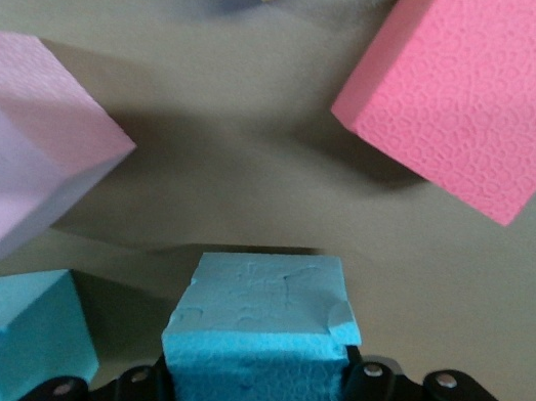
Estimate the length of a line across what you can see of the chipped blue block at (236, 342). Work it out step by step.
Actual size ≈ 5.9 cm
Edges: (163, 342), (360, 342)
Size in the image = 360 - 163 = 197 px
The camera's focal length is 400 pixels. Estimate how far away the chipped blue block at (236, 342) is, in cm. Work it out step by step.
Depth = focal length · actual size / size in the image = 400 · 5.9 / 197 = 12.0 cm
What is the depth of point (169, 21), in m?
0.161
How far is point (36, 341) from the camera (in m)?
0.162
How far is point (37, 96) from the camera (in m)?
0.135
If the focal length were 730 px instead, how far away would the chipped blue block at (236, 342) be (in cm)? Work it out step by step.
Depth = focal length · actual size / size in the image = 730 · 5.9 / 197 = 21.9 cm
